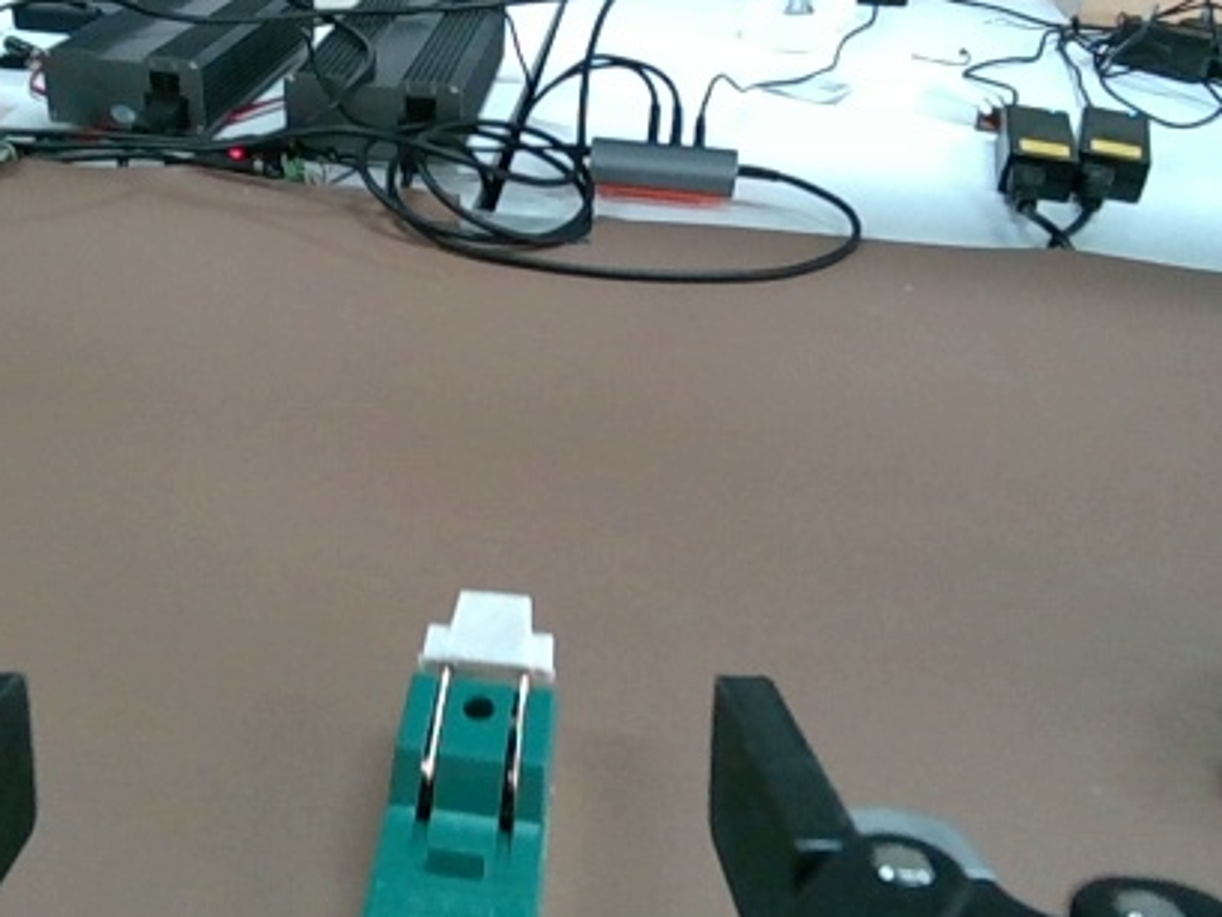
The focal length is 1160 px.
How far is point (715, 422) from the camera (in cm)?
52.4
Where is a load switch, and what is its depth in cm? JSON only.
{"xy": [464, 843], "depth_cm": 29.6}
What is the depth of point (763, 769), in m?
0.124
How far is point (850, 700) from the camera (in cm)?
38.6
